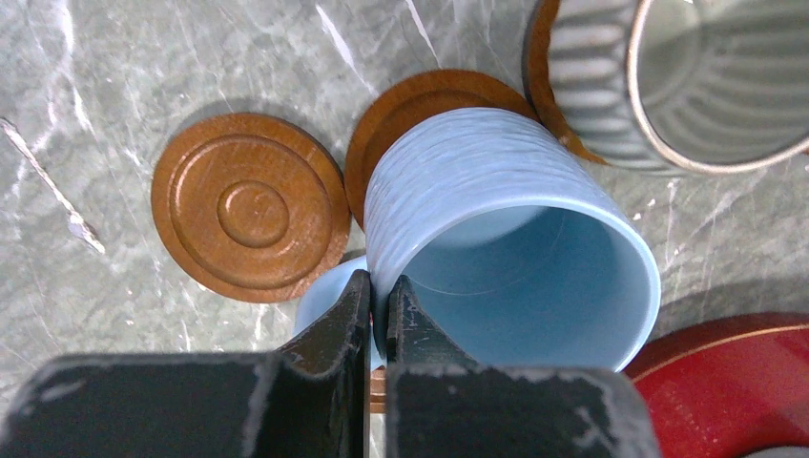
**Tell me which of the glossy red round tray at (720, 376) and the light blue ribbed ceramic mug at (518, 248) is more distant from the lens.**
glossy red round tray

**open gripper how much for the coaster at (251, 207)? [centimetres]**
10.8

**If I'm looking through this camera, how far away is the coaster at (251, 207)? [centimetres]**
22.9

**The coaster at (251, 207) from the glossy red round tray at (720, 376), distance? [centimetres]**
31.9

